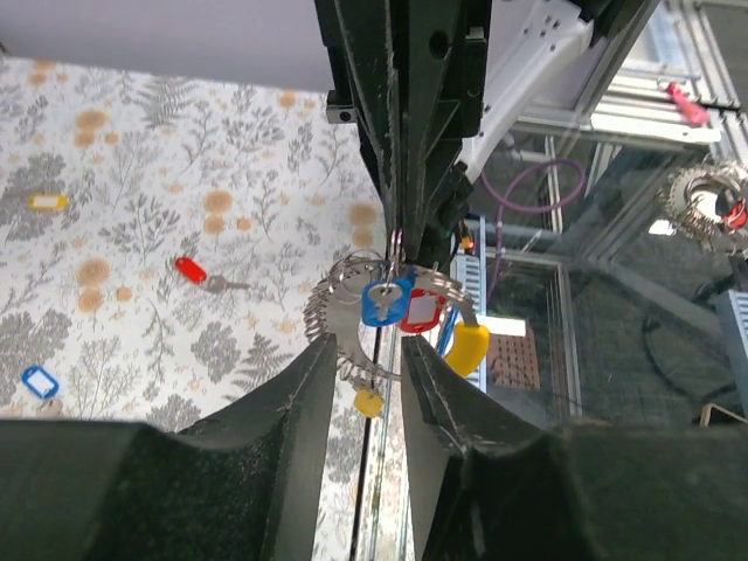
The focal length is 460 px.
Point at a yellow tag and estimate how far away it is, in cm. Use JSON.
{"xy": [40, 201], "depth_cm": 61.7}
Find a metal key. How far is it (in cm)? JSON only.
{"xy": [216, 283], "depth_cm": 57.5}
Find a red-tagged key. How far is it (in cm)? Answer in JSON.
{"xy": [185, 265], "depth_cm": 57.6}
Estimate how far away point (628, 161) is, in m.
0.730
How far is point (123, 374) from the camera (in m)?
0.513
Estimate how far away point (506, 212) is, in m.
0.659
